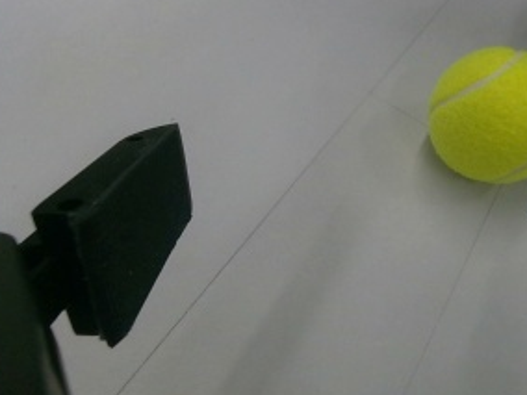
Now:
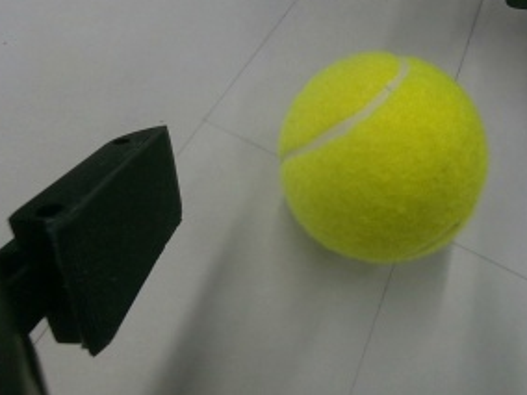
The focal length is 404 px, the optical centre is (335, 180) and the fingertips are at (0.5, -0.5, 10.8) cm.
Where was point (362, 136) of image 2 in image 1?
[492, 87]
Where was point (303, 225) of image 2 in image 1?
[438, 153]
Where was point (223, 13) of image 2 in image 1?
[378, 29]
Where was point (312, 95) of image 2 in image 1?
[458, 68]
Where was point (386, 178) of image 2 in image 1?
[505, 112]
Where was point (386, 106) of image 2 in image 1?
[508, 72]
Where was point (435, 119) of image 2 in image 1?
out of view
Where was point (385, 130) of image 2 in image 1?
[506, 84]
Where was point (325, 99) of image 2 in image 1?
[467, 68]
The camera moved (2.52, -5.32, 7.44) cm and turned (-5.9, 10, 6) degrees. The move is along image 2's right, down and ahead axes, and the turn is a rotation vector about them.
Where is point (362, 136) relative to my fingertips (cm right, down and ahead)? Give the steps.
Same point in image 1: (492, 87)
Lens distortion: small
Corrected for the turn = (492, 87) rotated by (5.9, -10, -6) degrees = (407, 35)
Parallax in y = 35 - 136 = -101 px
Pixels from centre = 35 - 180 = -145 px
Depth = (focal length * move down - pixels from centre * move ahead) / parallax = (404 * (-5.32) - (-145) * 7.44) / (-101) = (-2149.28 - (-1078.8)) / (-101) = -1070.48 / (-101) = 10.6 cm
Right of the camera = (x - centre x) * depth / focal length = (362 - 335) * 10.6 / 404 = 0.7 cm
Down from the camera = (y - centre y) * depth / focal length = (136 - 180) * 10.6 / 404 = -1.2 cm
Offset = (right, down, depth) - fingertips = (0.7, -1.2, 10.6) - (0.5, -0.5, 10.8) = (0.2, -0.7, -0.2) cm
Would the fingertips close on that exact spot? yes
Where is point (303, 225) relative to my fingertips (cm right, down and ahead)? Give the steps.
Same point in image 1: (438, 153)
Lens distortion: small
Corrected for the turn = (438, 153) rotated by (5.9, -10, -6) degrees = (361, 105)
Parallax in y = 105 - 225 = -120 px
Pixels from centre = 105 - 180 = -75 px
Depth = (focal length * move down - pixels from centre * move ahead) / parallax = (404 * (-5.32) - (-75) * 7.44) / (-120) = (-2149.28 - (-558)) / (-120) = -1591.28 / (-120) = 13.3 cm
Right of the camera = (x - centre x) * depth / focal length = (303 - 335) * 13.3 / 404 = -1.1 cm
Down from the camera = (y - centre y) * depth / focal length = (225 - 180) * 13.3 / 404 = 1.5 cm
Offset = (right, down, depth) - fingertips = (-1.1, 1.5, 13.3) - (0.5, -0.5, 10.8) = (-1.6, 2.0, 2.5) cm
Would the fingertips close on that exact spot? no
